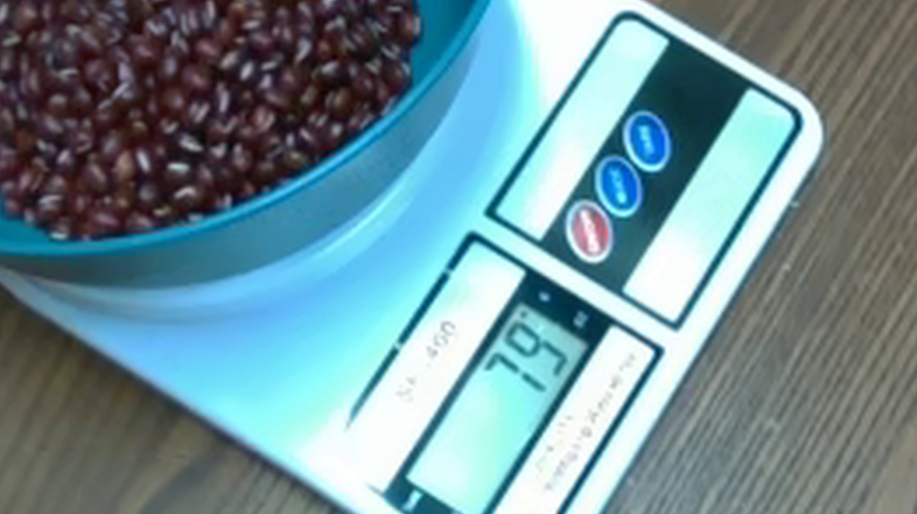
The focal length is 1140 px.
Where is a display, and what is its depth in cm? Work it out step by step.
Location: (526, 368)
Edge pixels: (441, 502), (554, 321)
Size in the image = sqrt((554 - 441)^2 + (502 - 321)^2) = 213 px
Actual size ≈ 5.2 cm
Depth = focal length * actual size / size in the image = 1140 * 5.2 / 213 = 27.8 cm
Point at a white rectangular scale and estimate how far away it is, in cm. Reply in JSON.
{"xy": [439, 361], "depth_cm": 27.6}
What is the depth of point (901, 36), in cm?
31.0
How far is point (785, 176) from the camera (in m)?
0.29
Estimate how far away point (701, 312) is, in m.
0.28
